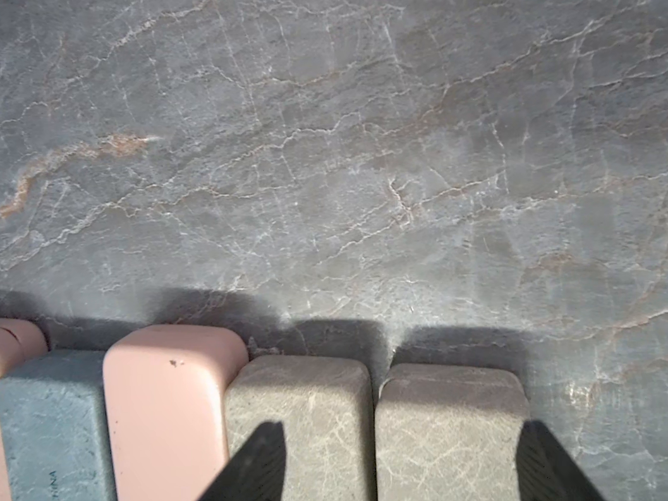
quick q: pixel 64,13 farther from cam than pixel 447,438? Write 1 for yes and 0 for no.
=> 1
quick q: pixel 47,108 farther from cam than pixel 347,275? Write 1 for yes and 0 for no.
=> 1
quick q: pixel 602,395 farther from cam than pixel 667,129? Write 1 for yes and 0 for no.
=> 1
Please report the distance between the lens and pixel 13,333. Tell me briefly.
=> Roughly 277 mm from the viewpoint.
Compute the norm of the vector from pixel 64,13 to pixel 667,129. Tell me briefly.
=> Straight line: 300 mm.
distance pixel 347,275 and pixel 13,333
Tell me briefly.
=> Somewhere around 200 mm.
